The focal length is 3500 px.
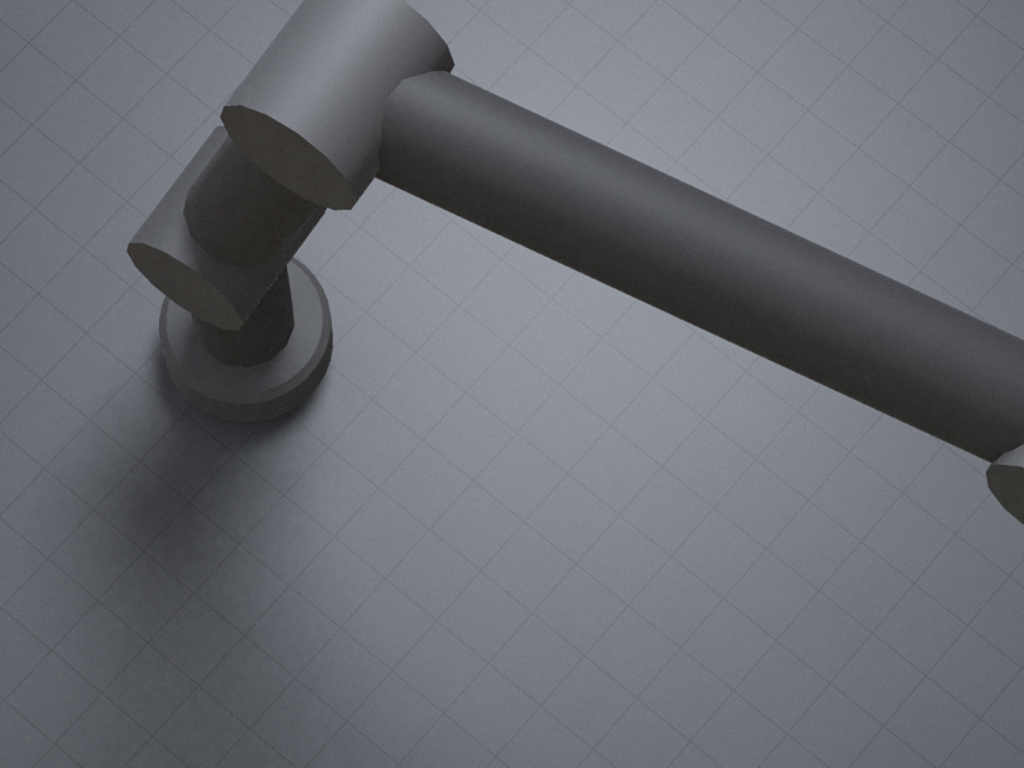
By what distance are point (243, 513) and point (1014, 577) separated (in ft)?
1.298

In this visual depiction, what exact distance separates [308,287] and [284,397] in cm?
5.9

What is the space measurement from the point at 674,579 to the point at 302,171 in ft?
1.413

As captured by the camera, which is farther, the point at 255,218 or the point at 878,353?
the point at 255,218

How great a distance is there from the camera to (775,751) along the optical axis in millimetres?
1754

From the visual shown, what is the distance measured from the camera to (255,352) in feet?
5.814

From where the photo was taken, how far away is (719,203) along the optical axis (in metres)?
1.440

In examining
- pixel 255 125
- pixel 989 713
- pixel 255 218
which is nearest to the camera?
pixel 255 125

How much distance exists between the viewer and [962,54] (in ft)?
6.203

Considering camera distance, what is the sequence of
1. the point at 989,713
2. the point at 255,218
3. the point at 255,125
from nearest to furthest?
the point at 255,125 → the point at 255,218 → the point at 989,713

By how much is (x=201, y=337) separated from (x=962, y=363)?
0.488m

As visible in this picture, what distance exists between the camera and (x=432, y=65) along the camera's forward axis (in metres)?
1.432

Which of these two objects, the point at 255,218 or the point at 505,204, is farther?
the point at 255,218

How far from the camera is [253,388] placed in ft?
5.852

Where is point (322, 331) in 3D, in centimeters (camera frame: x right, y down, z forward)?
(-9.7, -2.7, 179.5)

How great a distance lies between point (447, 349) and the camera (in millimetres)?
1829

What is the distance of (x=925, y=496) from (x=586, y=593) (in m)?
0.183

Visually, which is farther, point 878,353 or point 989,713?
point 989,713

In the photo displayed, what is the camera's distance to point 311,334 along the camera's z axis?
1794 mm

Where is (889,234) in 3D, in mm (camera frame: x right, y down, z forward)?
(200, -79, 1853)

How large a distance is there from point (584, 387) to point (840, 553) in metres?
0.159

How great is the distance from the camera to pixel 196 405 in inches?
71.32

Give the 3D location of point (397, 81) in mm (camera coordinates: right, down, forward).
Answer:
(-46, -123, 1421)
